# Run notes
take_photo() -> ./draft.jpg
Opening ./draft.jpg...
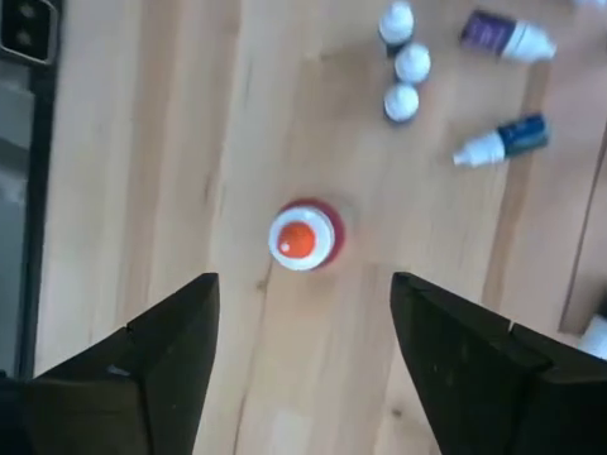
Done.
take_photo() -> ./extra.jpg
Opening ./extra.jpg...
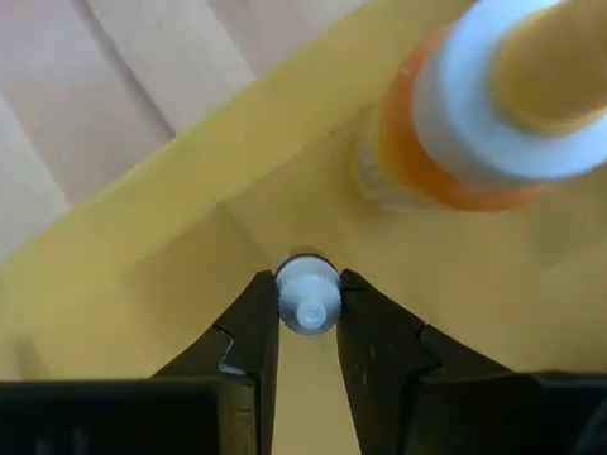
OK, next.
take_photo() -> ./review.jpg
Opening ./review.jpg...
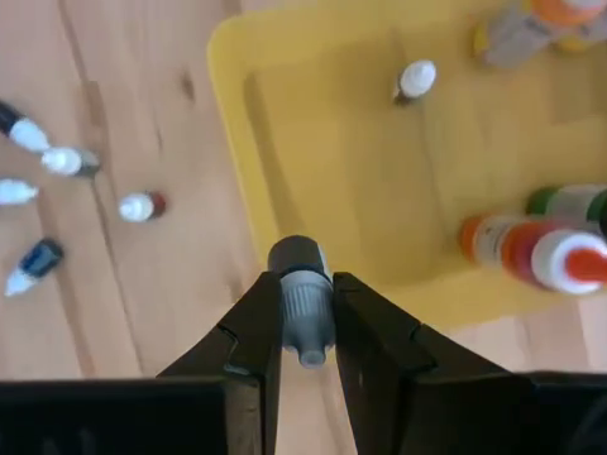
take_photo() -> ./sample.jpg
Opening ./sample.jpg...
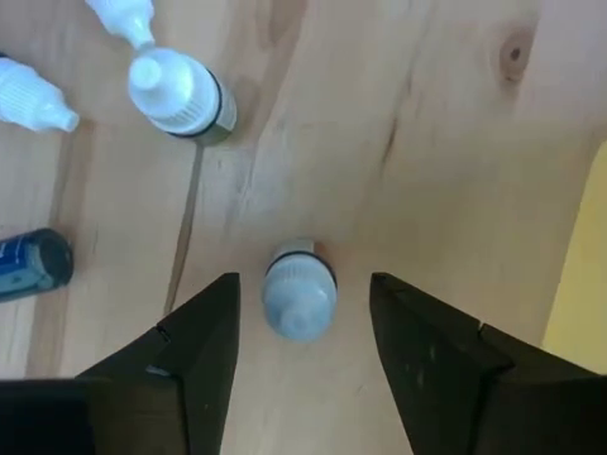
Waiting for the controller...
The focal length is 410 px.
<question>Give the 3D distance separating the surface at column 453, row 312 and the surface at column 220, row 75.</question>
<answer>9.1 cm</answer>
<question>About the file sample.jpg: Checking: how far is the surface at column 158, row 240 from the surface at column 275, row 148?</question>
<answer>4.6 cm</answer>
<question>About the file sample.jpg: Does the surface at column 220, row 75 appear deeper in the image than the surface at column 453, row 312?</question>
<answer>Yes</answer>
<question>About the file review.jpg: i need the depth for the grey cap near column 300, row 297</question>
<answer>9.8 cm</answer>
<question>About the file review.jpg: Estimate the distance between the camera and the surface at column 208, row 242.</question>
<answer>28.3 cm</answer>
